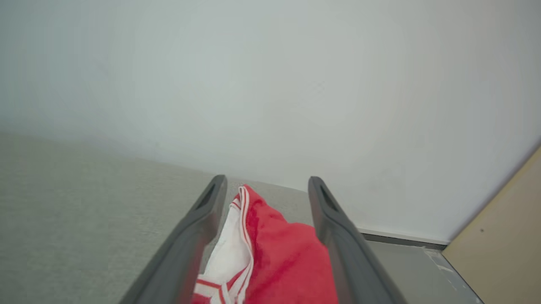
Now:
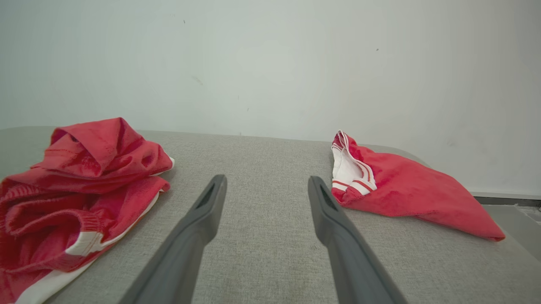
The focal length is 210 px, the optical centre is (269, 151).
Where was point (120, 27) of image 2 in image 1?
out of view
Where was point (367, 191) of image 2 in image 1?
out of view
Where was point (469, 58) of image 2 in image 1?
[405, 111]
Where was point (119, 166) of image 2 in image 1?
out of view
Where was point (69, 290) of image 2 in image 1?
out of view
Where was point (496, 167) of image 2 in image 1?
[411, 213]
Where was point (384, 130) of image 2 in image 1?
[315, 165]
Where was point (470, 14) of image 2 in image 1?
[414, 68]
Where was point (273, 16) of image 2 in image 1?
[208, 17]
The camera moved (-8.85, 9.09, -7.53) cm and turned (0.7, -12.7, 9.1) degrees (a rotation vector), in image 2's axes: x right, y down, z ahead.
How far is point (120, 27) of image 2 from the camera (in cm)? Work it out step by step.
In image 1: out of view, so can't triangulate
Depth by eye ≈ 59.3 cm
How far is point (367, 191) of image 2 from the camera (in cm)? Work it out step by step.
In image 1: out of view, so can't triangulate
Depth by eye ≈ 24.0 cm
